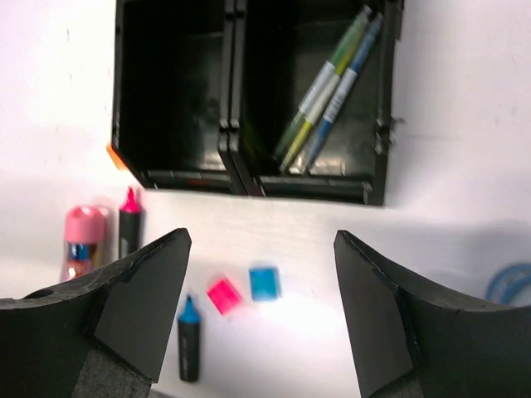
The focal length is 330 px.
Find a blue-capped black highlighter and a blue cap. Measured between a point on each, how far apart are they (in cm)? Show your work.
Blue-capped black highlighter: pixel (188, 321), depth ≈ 35.1 cm
Blue cap: pixel (264, 277), depth ≈ 32.5 cm
Gap in the image plane ≈ 9.9 cm
Depth gap = 35.1 − 32.5 = 2.6 cm
Total distance = √(gap in the image plane² + depth gap²) = √(9.9² + 2.6²) = 10.2 cm
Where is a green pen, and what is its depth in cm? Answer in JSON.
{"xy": [353, 35], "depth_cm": 28.5}
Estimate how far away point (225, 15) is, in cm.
25.4
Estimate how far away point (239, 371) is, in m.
0.349
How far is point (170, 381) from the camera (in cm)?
37.9
